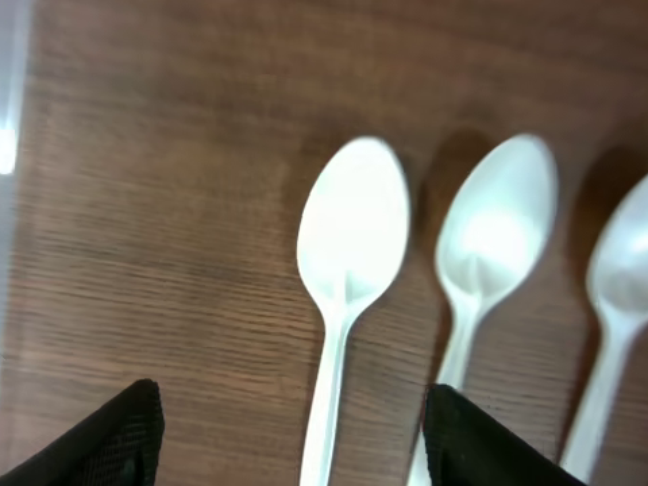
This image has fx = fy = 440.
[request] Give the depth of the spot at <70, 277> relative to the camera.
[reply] 16.0 centimetres
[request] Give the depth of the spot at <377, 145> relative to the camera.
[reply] 15.5 centimetres
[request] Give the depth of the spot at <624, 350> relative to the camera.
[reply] 18.3 centimetres
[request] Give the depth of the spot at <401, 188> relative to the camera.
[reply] 15.8 centimetres
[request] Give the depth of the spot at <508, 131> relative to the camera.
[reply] 16.5 centimetres
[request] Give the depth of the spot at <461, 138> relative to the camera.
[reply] 16.3 centimetres
